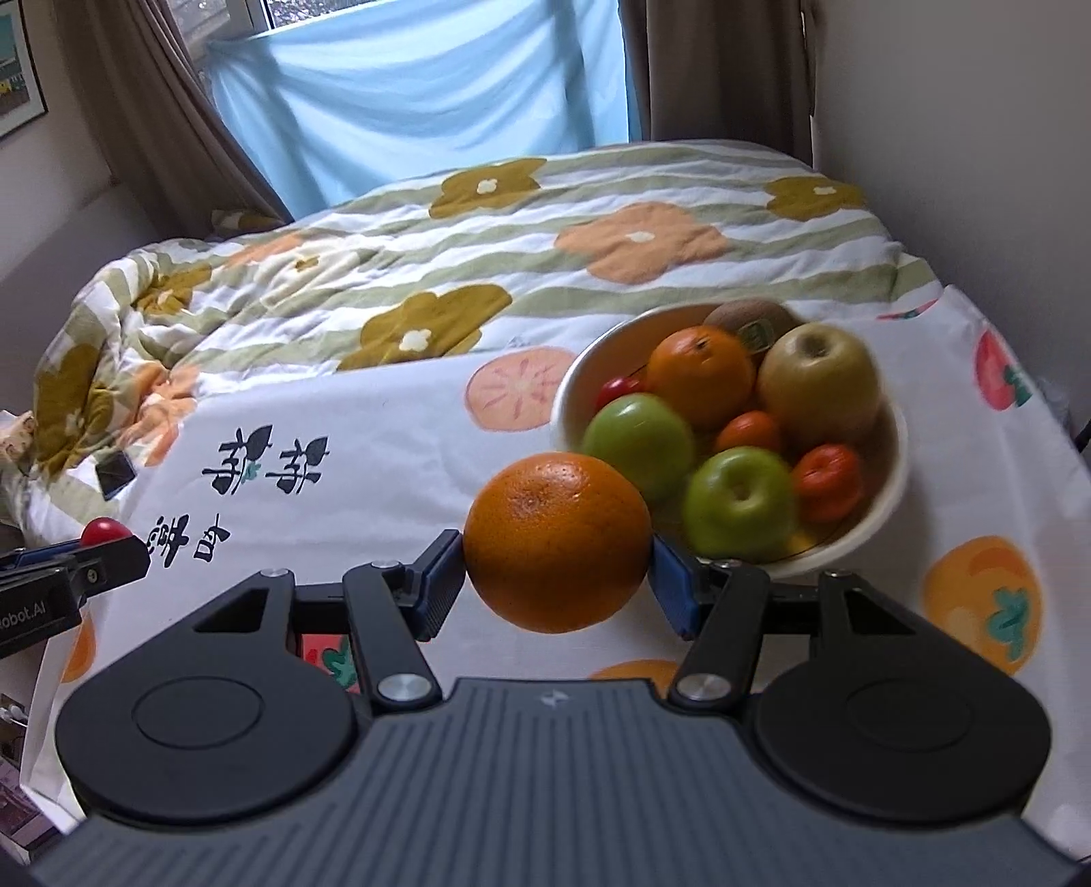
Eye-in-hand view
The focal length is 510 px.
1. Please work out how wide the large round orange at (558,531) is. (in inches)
1.9in
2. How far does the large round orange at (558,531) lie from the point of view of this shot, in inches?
4.6in
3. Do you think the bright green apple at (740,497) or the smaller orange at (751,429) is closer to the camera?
the bright green apple
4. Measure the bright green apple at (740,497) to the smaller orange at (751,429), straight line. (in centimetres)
5.0cm
